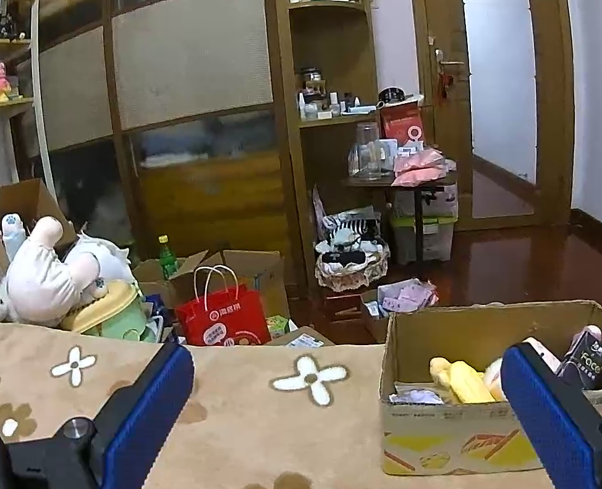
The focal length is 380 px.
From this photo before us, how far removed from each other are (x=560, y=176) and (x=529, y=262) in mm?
656

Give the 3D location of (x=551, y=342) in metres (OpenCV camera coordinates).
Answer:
(0.286, 0.118, 0.364)

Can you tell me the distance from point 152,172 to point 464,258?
1.49 m

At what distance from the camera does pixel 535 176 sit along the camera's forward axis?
6.022ft

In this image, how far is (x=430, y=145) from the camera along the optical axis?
1840mm

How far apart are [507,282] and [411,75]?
1108 mm

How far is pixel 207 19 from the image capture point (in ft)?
3.92

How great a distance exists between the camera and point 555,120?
66.90 inches

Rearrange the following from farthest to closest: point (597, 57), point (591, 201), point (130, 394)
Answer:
point (591, 201) > point (597, 57) > point (130, 394)

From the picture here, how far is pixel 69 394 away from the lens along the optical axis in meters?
0.48

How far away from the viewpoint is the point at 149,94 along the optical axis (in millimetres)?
1321

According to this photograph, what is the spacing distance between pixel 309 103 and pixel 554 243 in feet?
4.83

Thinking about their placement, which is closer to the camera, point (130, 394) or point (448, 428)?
point (130, 394)

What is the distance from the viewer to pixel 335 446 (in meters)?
0.37

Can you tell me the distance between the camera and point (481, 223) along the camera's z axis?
6.559 ft

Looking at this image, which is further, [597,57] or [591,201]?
[591,201]

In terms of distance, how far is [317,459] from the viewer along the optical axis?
1.171ft

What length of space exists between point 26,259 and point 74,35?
115.9cm

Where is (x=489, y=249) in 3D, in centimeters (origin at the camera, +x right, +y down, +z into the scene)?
(95.9, 2.6, 178.8)

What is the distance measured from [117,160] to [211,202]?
47.5cm

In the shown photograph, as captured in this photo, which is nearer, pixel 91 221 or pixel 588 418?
pixel 588 418

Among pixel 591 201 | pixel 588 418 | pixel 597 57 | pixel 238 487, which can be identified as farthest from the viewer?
pixel 591 201

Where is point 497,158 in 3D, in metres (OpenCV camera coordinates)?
(1.075, -0.479, 1.866)
